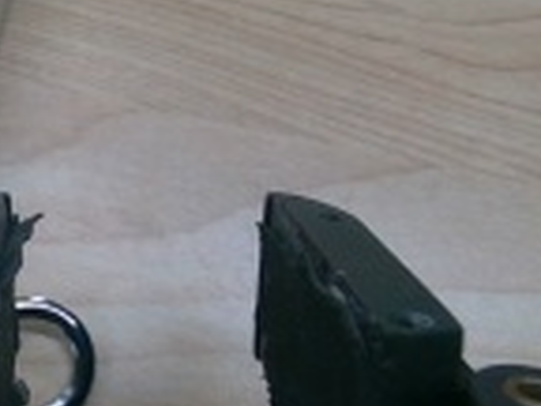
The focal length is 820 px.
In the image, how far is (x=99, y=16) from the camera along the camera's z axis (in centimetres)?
15.1

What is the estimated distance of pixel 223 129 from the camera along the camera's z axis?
0.492ft

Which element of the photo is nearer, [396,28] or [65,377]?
[65,377]

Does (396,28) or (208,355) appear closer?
(208,355)

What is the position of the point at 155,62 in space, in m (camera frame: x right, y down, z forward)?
(-0.021, -0.026, 0.151)

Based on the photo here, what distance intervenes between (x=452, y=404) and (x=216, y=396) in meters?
0.064

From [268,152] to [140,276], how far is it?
0.107 feet

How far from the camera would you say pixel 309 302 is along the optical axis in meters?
0.090

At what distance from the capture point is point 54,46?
5.79 inches

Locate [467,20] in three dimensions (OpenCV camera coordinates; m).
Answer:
(0.036, -0.034, 0.167)

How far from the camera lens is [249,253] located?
14.5cm

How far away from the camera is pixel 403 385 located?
3.06 inches

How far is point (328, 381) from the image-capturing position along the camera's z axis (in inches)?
3.37

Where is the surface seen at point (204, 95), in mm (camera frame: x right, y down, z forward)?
(-12, -20, 151)

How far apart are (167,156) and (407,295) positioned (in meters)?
0.073

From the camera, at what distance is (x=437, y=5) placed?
167mm

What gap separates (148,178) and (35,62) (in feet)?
0.100

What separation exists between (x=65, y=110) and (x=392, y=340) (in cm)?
8.7

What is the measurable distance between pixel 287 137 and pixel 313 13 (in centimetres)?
2.6

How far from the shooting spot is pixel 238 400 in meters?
0.137
